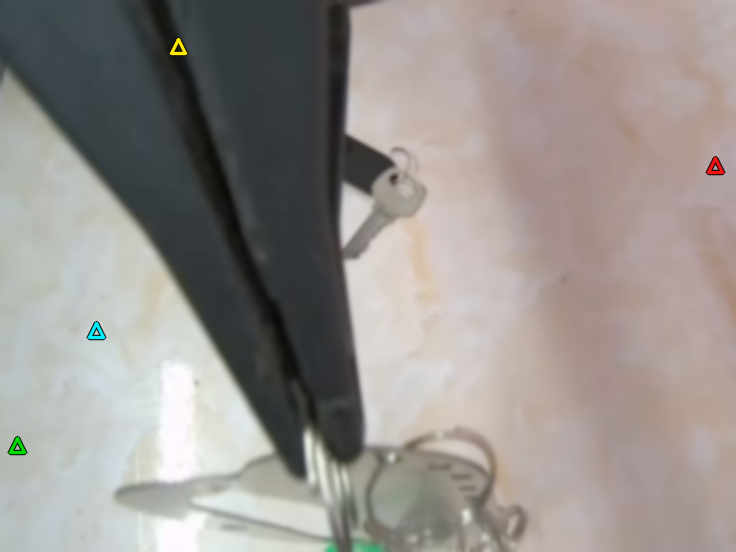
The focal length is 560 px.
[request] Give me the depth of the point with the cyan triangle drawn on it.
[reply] 10.7 inches
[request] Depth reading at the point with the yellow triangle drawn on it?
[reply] 2.4 inches
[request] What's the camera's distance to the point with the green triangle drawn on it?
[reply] 10.0 inches
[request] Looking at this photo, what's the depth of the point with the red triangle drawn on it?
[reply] 10.6 inches
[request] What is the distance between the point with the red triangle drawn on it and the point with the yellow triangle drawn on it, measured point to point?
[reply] 11.5 inches
